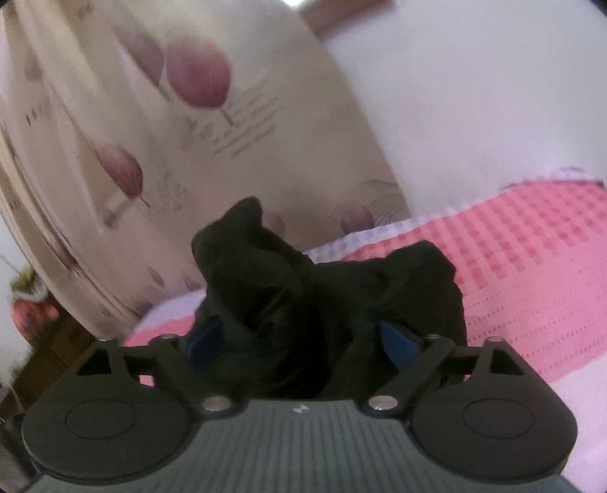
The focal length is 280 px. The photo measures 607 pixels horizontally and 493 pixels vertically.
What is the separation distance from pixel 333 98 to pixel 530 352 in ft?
1.306

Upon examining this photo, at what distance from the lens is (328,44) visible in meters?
0.322

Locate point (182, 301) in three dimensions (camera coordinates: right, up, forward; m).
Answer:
(-0.348, -0.134, 0.747)

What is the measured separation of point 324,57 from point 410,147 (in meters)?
0.190

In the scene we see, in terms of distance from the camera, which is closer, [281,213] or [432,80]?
[432,80]

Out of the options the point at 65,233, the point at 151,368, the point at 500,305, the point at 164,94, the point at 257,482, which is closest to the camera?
the point at 257,482

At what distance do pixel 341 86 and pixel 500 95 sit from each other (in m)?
0.249

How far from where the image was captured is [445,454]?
0.037 m

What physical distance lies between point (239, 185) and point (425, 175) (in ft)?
1.048

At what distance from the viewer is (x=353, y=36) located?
31.4 cm

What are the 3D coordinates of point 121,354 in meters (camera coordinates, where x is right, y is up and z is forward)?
(-0.057, -0.031, 0.070)

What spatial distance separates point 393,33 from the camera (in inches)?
11.68

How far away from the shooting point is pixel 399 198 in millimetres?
450

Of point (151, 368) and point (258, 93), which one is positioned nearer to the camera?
point (151, 368)

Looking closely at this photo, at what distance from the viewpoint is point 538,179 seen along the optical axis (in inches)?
12.63

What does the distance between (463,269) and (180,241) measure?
548mm

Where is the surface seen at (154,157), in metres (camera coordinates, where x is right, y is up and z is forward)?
(-0.291, 0.188, 0.471)

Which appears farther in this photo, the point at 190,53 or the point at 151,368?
the point at 190,53

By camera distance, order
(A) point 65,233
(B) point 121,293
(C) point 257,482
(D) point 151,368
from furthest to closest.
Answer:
(B) point 121,293 > (A) point 65,233 > (D) point 151,368 > (C) point 257,482

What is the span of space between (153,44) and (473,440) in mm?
522

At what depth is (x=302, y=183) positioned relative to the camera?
0.455 metres

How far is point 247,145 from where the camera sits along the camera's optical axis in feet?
1.356

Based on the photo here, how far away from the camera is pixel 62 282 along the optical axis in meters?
0.891
